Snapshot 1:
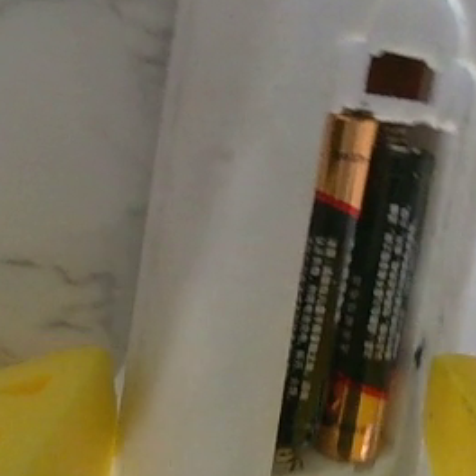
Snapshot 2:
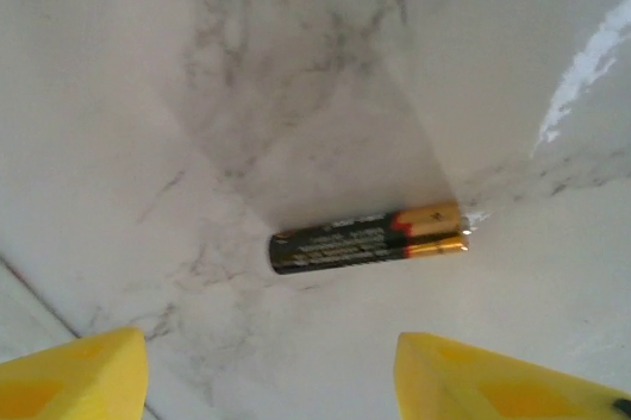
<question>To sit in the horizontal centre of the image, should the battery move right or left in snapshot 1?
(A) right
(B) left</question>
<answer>B</answer>
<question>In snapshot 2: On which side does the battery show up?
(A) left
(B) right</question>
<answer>B</answer>
